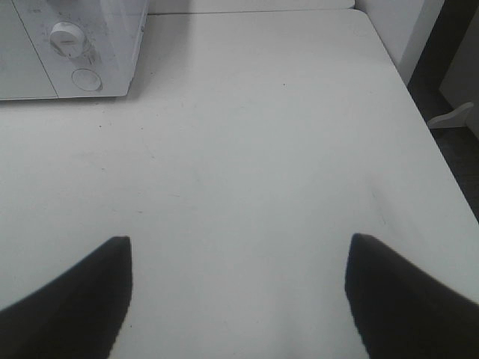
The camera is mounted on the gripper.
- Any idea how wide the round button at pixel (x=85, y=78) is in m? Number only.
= 0.036
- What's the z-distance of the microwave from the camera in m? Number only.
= 0.439
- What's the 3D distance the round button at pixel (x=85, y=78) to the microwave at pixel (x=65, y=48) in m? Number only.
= 0.057
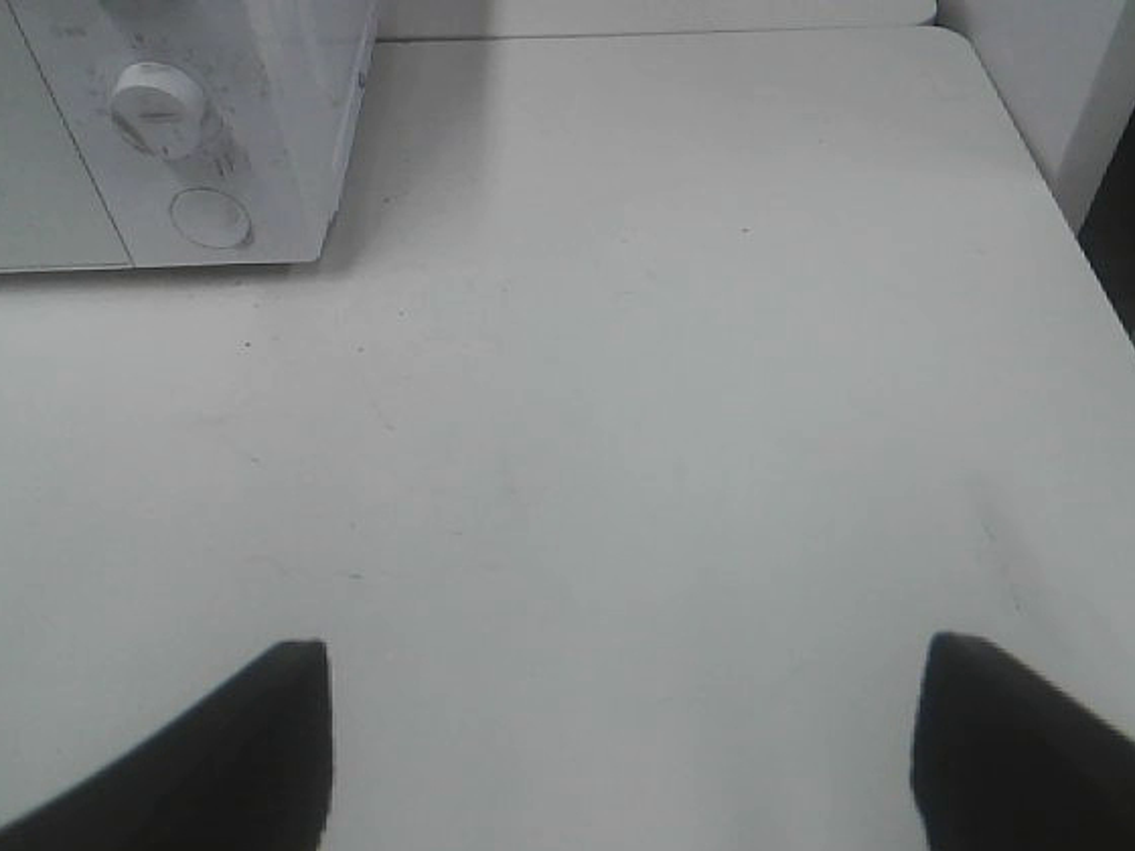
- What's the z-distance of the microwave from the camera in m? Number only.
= 0.439
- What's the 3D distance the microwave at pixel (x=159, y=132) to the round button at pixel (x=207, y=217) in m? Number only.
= 0.059
